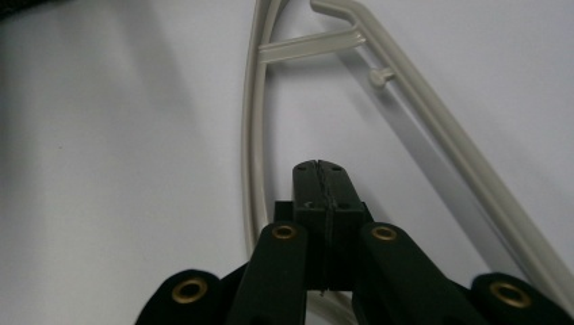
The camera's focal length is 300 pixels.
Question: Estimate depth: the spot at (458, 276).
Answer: 0.107 meters.

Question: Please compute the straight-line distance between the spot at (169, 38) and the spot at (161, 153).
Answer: 0.077 meters.

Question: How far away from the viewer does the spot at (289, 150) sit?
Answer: 0.136 meters.

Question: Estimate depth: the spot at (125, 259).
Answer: 0.121 meters.

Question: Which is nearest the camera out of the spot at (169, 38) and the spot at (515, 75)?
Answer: The spot at (515, 75).

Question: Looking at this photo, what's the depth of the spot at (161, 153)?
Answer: 0.140 meters.

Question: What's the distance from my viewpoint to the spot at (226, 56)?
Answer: 0.163 meters.

